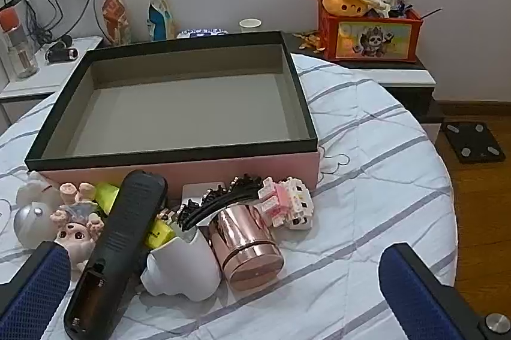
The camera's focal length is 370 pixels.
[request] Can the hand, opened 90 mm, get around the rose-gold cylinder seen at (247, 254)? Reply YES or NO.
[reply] YES
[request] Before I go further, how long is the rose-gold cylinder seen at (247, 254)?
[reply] 66 mm
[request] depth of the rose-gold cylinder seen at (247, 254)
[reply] 258 mm
